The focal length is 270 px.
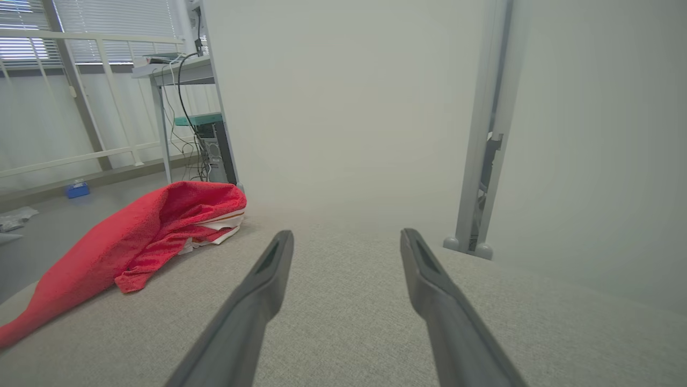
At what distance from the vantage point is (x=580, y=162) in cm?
46.7

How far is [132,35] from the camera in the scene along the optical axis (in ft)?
7.119

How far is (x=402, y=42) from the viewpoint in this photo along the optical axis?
57.2 centimetres

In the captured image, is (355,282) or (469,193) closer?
(355,282)

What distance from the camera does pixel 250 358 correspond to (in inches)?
2.59

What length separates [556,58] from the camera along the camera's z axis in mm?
438

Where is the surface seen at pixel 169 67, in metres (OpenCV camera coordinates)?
(-0.859, -0.733, 1.292)

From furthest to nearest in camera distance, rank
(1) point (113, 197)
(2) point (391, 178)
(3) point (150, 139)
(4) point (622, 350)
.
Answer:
(3) point (150, 139) > (1) point (113, 197) > (2) point (391, 178) > (4) point (622, 350)

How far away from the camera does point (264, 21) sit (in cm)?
78.1

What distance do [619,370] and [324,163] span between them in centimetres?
76.3

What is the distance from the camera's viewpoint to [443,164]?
61.7 cm

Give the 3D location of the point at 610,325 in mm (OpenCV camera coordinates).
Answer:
(272, 112, 256)

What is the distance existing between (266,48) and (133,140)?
7.849 ft

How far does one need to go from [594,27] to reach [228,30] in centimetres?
99.4

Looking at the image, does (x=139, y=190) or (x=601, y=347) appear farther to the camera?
(x=139, y=190)

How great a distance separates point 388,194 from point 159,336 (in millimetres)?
597

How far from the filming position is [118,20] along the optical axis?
2084 mm
